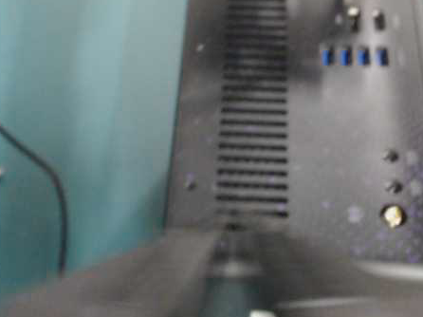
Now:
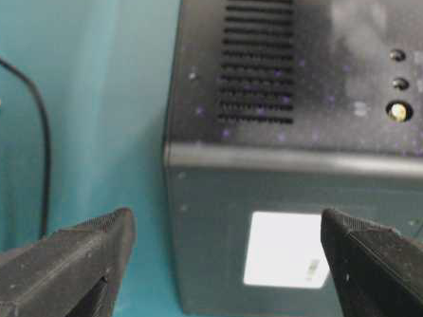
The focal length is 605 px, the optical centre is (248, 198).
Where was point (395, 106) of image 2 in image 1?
[388, 210]
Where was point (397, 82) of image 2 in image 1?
[391, 184]
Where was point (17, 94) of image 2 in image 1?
[19, 161]
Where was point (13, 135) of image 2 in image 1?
[16, 204]
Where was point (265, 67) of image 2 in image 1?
[260, 172]
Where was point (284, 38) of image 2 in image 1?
[278, 141]
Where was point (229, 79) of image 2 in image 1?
[224, 185]
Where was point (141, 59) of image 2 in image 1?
[142, 123]
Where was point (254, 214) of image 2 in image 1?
[252, 312]
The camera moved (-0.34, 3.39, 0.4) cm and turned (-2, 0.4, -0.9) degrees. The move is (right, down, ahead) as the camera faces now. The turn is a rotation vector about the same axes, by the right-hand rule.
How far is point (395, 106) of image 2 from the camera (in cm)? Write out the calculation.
Match in image 1: (388, 210)
Lens distortion: small
Without the rotation = (388, 210) rotated by (2, -0.4, 0.9) degrees = (383, 191)
Disparity in y = 191 − 106 = 85 px
Pixels from centre = 191 − 198 = -7 px
Depth = (focal length × move down − pixels from centre × move ahead) ÷ disparity = (605 × 3.39 − (-7) × 0.4) ÷ 85 = (2050.95 − (-2.8)) ÷ 85 = 2053.75 ÷ 85 = 24.2 cm
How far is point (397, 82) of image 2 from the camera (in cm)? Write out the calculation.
Match in image 1: (391, 184)
Lens distortion: small
Without the rotation = (391, 184) rotated by (2, -0.4, 0.9) degrees = (387, 165)
Disparity in y = 165 − 82 = 83 px
Pixels from centre = 165 − 198 = -33 px
Depth = (focal length × move down − pixels from centre × move ahead) ÷ disparity = (605 × 3.39 − (-33) × 0.4) ÷ 83 = (2050.95 − (-13.2)) ÷ 83 = 2064.15 ÷ 83 = 24.9 cm
